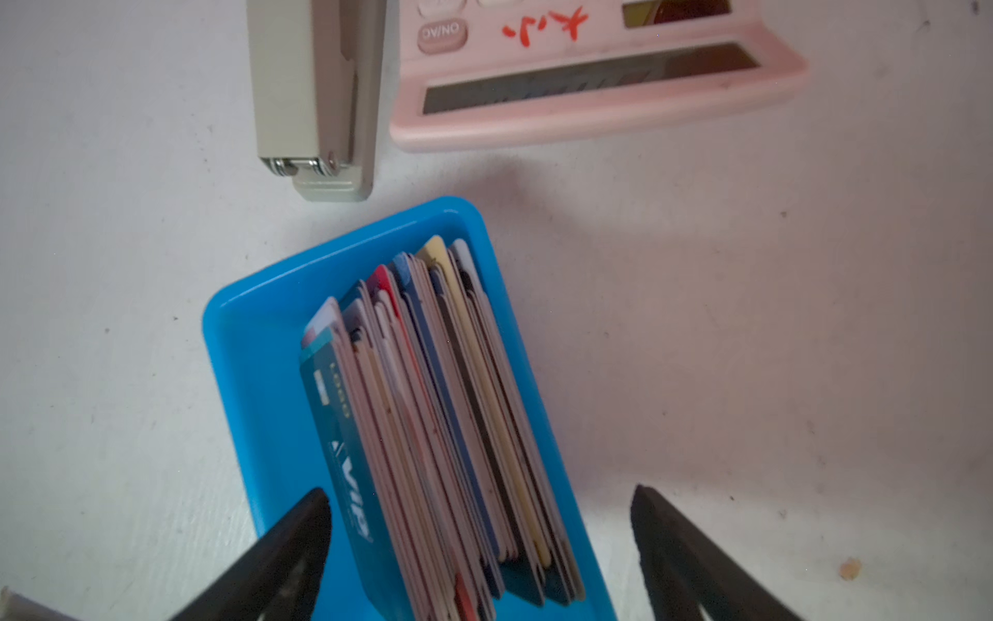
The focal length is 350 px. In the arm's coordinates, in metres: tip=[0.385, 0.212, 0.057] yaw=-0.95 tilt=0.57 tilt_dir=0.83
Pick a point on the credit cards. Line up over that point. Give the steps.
Credit cards: at (430, 430)
Going straight down, the gripper lands at: (472, 504)
Offset right in the picture ~ -0.011 m
Offset up in the picture ~ 0.019 m
Picture right, in the arm's axes = (cos(yaw), sin(yaw)) = (cos(-0.95), sin(-0.95)) = (0.582, -0.813)
Picture up, in the arm's axes = (-sin(yaw), cos(yaw)) = (0.813, 0.582)
Move = offset right * picture right + offset up * picture up = -0.011 * (0.582, -0.813) + 0.019 * (0.813, 0.582) = (0.009, 0.020) m
New position = tip + move = (0.385, 0.212) + (0.009, 0.020) = (0.394, 0.232) m
Length of the move = sqrt(0.009**2 + 0.020**2) = 0.022 m
Lined up already (within 0.02 m)? 0.022 >= 0.02, so no
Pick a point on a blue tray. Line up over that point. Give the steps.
Blue tray: at (252, 376)
Going straight down, the gripper lands at: (472, 504)
Offset right in the picture ~ -0.073 m
Offset up in the picture ~ 0.032 m
Picture right, in the arm's axes = (cos(yaw), sin(yaw)) = (cos(-0.95), sin(-0.95)) = (0.582, -0.813)
Picture up, in the arm's axes = (-sin(yaw), cos(yaw)) = (0.813, 0.582)
Move = offset right * picture right + offset up * picture up = -0.073 * (0.582, -0.813) + 0.032 * (0.813, 0.582) = (-0.016, 0.078) m
New position = tip + move = (0.385, 0.212) + (-0.016, 0.078) = (0.369, 0.290) m
Length of the move = sqrt((-0.016)**2 + 0.078**2) = 0.080 m
Lined up already (within 0.02 m)? 0.080 >= 0.02, so no
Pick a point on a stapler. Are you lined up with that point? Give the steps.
Stapler: at (317, 97)
Going straight down, the gripper lands at: (472, 504)
Offset right in the picture ~ -0.052 m
Offset up in the picture ~ 0.120 m
Picture right, in the arm's axes = (cos(yaw), sin(yaw)) = (cos(-0.95), sin(-0.95)) = (0.582, -0.813)
Picture up, in the arm's axes = (-sin(yaw), cos(yaw)) = (0.813, 0.582)
Move = offset right * picture right + offset up * picture up = -0.052 * (0.582, -0.813) + 0.120 * (0.813, 0.582) = (0.067, 0.112) m
New position = tip + move = (0.385, 0.212) + (0.067, 0.112) = (0.452, 0.324) m
Length of the move = sqrt(0.067**2 + 0.112**2) = 0.131 m
Lined up (within 0.02 m)? 0.131 >= 0.02, so no
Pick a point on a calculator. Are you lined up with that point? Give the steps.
Calculator: at (591, 101)
Going straight down, the gripper lands at: (472, 504)
Offset right in the picture ~ 0.036 m
Offset up in the picture ~ 0.105 m
Picture right, in the arm's axes = (cos(yaw), sin(yaw)) = (cos(-0.95), sin(-0.95)) = (0.582, -0.813)
Picture up, in the arm's axes = (-sin(yaw), cos(yaw)) = (0.813, 0.582)
Move = offset right * picture right + offset up * picture up = 0.036 * (0.582, -0.813) + 0.105 * (0.813, 0.582) = (0.106, 0.032) m
New position = tip + move = (0.385, 0.212) + (0.106, 0.032) = (0.491, 0.244) m
Length of the move = sqrt(0.106**2 + 0.032**2) = 0.111 m
Lined up (within 0.02 m)? 0.111 >= 0.02, so no
